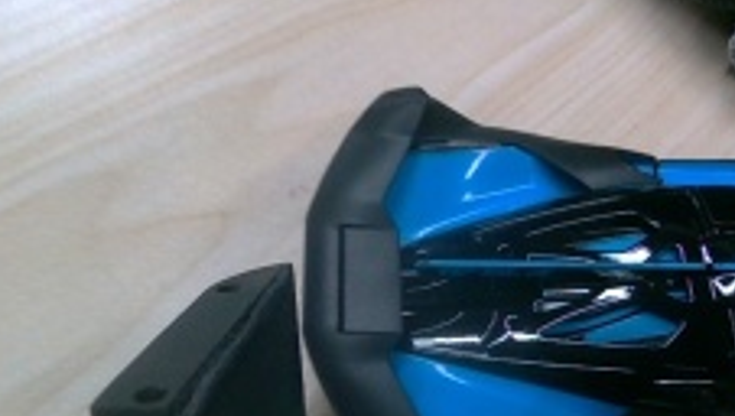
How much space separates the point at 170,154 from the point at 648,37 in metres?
0.125

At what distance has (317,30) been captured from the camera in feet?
0.572

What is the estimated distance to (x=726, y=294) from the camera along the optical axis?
0.341ft

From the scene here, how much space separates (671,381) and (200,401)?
0.232ft

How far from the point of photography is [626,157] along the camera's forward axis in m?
0.125

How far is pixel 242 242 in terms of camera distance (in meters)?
0.142

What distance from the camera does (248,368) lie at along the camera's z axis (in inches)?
3.11

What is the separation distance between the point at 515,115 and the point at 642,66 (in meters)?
0.042

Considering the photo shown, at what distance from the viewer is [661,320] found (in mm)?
105

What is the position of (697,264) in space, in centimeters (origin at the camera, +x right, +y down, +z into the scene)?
(5.4, 0.9, 10.9)

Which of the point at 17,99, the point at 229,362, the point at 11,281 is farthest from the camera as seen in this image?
the point at 17,99

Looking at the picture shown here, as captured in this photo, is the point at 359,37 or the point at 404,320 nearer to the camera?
the point at 404,320

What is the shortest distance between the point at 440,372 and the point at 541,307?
19mm

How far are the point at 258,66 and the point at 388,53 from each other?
1.20 inches

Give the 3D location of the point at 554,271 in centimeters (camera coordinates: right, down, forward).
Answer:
(2.9, 1.0, 10.8)

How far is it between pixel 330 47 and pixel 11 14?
6.8 centimetres

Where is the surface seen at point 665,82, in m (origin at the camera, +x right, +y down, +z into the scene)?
(0.077, -0.033, 0.177)

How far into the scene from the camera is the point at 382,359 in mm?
101

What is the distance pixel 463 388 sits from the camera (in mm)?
100

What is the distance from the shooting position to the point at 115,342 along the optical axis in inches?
5.07

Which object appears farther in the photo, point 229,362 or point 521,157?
point 521,157

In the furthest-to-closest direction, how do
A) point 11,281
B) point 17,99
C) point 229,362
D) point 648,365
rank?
point 17,99
point 11,281
point 648,365
point 229,362
